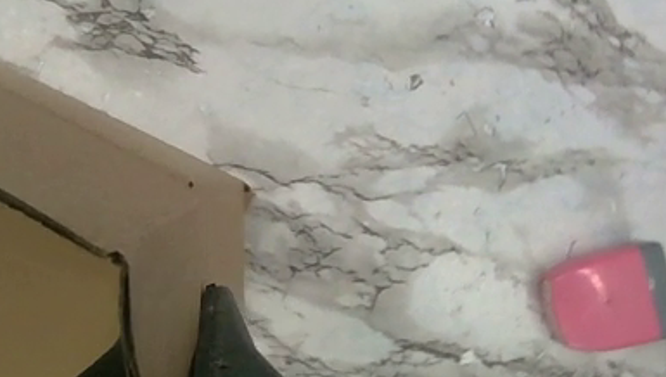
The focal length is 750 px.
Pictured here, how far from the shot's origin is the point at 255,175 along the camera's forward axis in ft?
1.183

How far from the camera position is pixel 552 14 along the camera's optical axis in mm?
374

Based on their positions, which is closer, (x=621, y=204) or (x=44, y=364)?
(x=44, y=364)

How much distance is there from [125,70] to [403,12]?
137 mm

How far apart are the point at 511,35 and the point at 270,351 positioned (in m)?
0.189

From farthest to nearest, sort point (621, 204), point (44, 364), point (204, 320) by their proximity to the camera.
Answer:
point (621, 204)
point (44, 364)
point (204, 320)

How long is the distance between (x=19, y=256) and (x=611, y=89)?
0.956ft

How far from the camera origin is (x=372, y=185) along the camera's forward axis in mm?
365

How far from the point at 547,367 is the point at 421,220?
91 mm

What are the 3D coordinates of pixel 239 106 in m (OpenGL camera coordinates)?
(-0.046, 0.040, -0.361)

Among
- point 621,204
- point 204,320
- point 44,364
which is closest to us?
point 204,320

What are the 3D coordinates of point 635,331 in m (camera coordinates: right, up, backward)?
(0.132, -0.063, -0.352)

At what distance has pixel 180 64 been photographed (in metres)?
0.359

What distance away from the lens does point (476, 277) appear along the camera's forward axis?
1.208 feet

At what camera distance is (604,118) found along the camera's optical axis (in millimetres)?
375

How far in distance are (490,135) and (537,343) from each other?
0.101 meters

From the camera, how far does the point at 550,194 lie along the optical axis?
0.372 m

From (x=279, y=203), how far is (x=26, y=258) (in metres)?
0.124

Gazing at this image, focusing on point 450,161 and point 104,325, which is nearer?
point 104,325

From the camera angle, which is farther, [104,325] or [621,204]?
[621,204]

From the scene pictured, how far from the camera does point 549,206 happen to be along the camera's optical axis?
0.372 meters

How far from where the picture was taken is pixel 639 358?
0.374 m

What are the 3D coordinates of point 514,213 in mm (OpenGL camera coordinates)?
(84, -12, -370)
